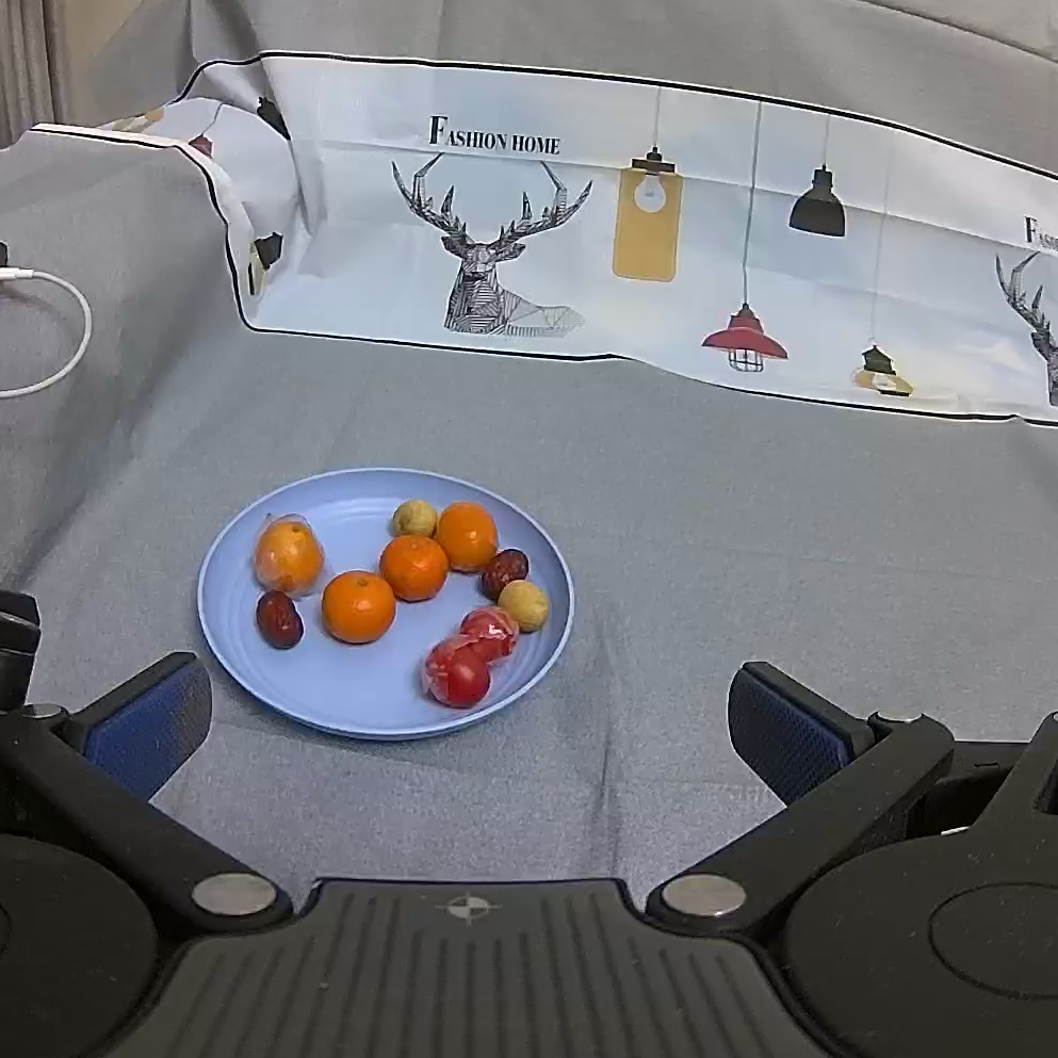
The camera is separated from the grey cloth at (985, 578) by 47.3 cm.
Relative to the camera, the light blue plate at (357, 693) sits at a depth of 38.5 cm.
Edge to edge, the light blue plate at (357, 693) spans 19.9 cm.
